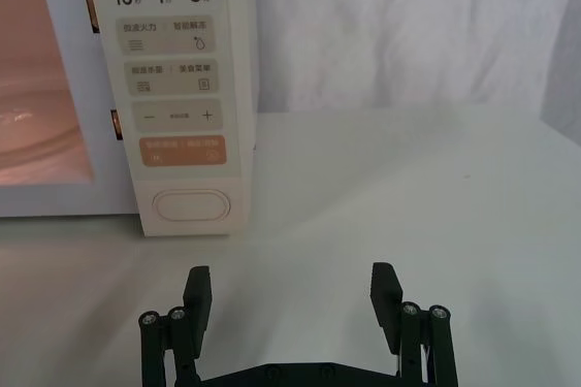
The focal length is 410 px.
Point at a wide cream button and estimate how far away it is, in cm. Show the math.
Location: (191, 207)
Edges: (153, 205), (229, 205)
Size in the image = 229 - 153 = 76 px
Real size ≈ 5.6 cm
Distance = focal length × real size / size in the image = 410 × 5.6 / 76 = 30.2 cm
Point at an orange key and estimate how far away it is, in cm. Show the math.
Location: (182, 150)
Edges: (141, 152), (225, 150)
Size in the image = √((225 - 141)² + (152 - 150)²) = 84 px
Real size ≈ 5.8 cm
Distance = focal length × real size / size in the image = 410 × 5.8 / 84 = 28.3 cm
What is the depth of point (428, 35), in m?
0.593
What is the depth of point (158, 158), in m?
0.281
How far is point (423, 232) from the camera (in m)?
0.330
